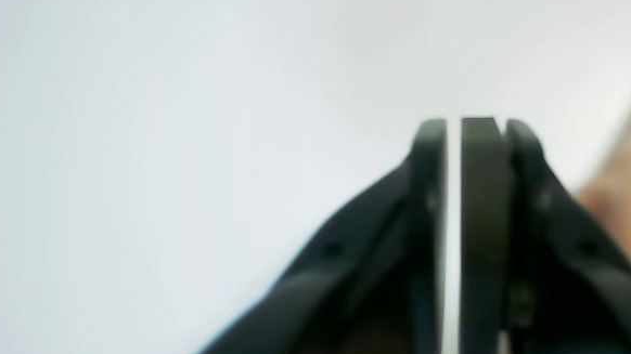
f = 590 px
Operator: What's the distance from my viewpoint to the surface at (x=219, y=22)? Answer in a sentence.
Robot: Relative to the camera, the surface at (x=219, y=22) sits at a depth of 15.9 cm.
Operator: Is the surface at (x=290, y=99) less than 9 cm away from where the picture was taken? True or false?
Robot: false
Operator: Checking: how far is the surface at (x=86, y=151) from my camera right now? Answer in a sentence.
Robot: The surface at (x=86, y=151) sits 16.2 cm from the camera.
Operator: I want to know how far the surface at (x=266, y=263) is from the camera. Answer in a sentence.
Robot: Looking through the camera, the surface at (x=266, y=263) is about 14.7 cm away.
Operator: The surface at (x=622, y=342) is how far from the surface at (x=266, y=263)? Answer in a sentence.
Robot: The vector from the surface at (x=266, y=263) to the surface at (x=622, y=342) has a length of 9.7 cm.
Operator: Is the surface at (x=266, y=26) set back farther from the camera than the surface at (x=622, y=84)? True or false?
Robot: true
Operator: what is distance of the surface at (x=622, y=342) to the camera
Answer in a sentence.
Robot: In camera coordinates, the surface at (x=622, y=342) has a depth of 6.2 cm.
